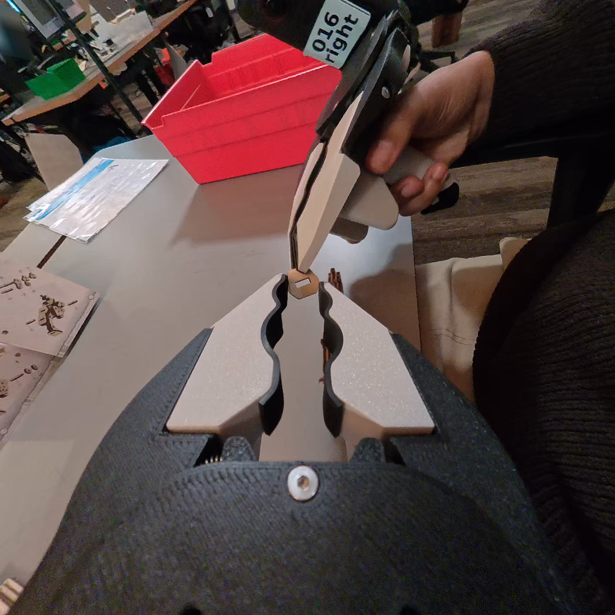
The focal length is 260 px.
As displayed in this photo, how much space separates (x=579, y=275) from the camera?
163 mm

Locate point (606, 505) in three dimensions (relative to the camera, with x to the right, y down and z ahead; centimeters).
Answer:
(14.9, 9.9, 12.9)

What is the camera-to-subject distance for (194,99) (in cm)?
43.0

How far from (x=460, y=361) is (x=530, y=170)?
4.631ft

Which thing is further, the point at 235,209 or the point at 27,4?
the point at 27,4

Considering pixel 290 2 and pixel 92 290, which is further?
pixel 92 290

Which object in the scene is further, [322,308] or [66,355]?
[66,355]

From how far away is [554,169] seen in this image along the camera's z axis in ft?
3.693

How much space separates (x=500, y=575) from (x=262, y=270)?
27.2 centimetres

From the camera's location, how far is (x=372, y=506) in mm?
47

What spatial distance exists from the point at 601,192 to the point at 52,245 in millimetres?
776

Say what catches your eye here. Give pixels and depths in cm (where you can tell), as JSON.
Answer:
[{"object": "red bin", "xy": [246, 110], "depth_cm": 31.1}, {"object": "grey table", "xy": [186, 266], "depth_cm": 32.8}, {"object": "clear plastic bag", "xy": [96, 196]}]

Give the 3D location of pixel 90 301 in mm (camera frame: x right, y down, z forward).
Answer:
(-277, -8, 329)

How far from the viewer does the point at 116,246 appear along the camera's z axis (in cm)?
40.1

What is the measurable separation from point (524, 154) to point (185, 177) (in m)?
0.478

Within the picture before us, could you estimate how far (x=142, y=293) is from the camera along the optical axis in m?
0.324

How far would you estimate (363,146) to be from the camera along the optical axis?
5.42 inches

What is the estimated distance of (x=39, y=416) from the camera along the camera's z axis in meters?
0.266
